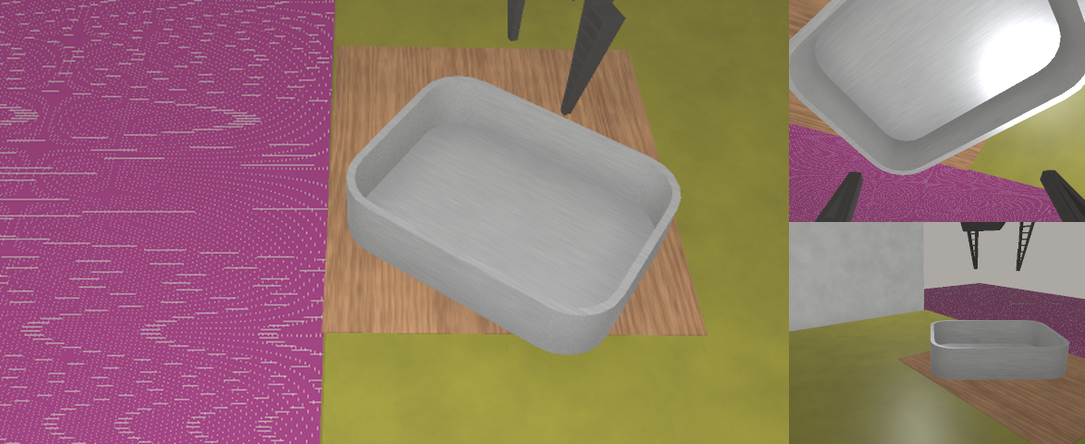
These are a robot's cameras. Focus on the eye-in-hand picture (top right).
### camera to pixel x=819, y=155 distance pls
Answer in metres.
1.23 metres

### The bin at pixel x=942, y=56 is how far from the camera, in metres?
0.27 metres

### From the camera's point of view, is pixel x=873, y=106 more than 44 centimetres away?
no

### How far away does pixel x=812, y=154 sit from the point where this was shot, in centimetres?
123 centimetres

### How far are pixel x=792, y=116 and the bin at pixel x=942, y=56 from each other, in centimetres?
22 centimetres

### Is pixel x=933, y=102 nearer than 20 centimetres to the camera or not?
no

